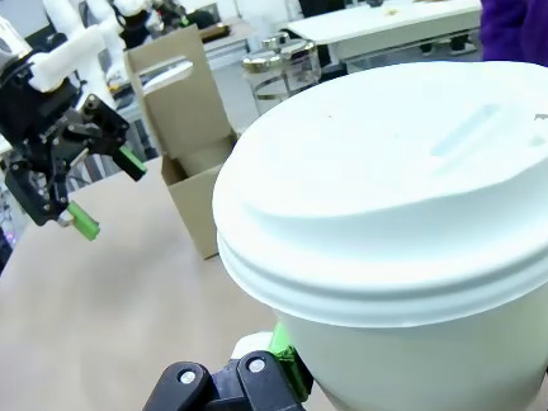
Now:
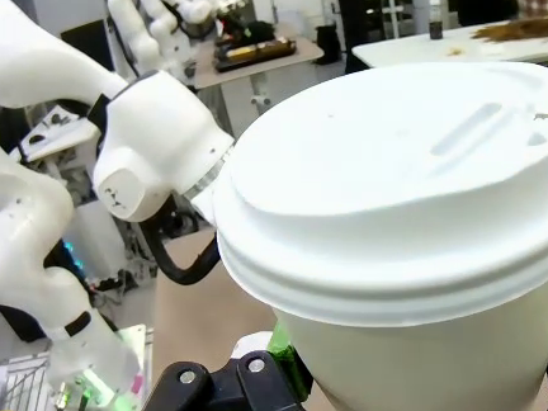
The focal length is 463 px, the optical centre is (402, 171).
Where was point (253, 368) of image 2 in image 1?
on the gripper
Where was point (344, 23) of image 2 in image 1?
hidden
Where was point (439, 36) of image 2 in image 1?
[379, 4]
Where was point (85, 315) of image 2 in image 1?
out of view
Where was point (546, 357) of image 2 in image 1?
on the gripper
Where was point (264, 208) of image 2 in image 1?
on the gripper
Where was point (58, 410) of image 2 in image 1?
out of view
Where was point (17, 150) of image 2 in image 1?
out of view
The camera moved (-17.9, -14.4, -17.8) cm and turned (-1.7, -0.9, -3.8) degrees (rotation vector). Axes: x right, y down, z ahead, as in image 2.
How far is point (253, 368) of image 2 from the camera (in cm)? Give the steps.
In image 1: it moves with the camera, so can't triangulate
Estimated depth ≈ 9.4 cm
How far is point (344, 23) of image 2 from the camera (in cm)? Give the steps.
In image 1: hidden, so can't triangulate
Estimated depth ≈ 414.2 cm
